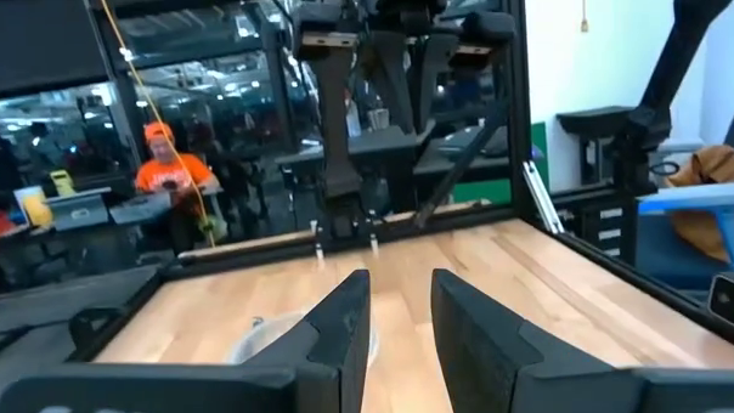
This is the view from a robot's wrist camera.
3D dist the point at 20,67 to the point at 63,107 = 0.4 m
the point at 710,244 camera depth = 1.1 m
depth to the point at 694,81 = 3.1 m
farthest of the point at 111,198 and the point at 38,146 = the point at 38,146
